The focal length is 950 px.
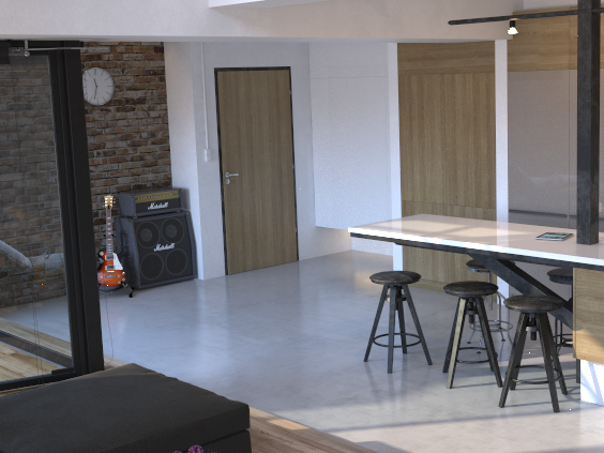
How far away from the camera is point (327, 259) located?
10545 millimetres

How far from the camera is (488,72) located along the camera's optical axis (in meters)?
8.66

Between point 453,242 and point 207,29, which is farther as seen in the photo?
point 453,242

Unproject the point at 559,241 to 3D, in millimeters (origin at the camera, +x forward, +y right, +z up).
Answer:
(5966, 1641, -95)

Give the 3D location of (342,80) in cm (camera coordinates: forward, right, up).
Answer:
(1006, 43, 154)

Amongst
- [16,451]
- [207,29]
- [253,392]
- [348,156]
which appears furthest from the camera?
[348,156]

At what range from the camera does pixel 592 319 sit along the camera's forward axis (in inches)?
214

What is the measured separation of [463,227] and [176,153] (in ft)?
13.3

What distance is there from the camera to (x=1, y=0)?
4.90 meters

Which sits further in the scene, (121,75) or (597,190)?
(121,75)

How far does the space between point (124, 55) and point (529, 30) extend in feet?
13.2

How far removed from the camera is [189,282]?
9667mm

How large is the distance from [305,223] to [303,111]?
1231 mm

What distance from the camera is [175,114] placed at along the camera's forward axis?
974cm

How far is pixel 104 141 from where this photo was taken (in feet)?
30.8

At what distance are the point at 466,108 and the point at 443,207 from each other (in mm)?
926

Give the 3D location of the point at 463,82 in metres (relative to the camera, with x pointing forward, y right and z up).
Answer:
(8.15, 1.39, 1.24)

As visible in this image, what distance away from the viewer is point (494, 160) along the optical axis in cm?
800

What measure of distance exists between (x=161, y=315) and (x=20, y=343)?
2.52 m

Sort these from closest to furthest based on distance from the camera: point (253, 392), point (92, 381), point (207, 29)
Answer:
point (92, 381) → point (207, 29) → point (253, 392)

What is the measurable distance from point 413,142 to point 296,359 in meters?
2.74

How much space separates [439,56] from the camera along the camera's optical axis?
27.3 feet
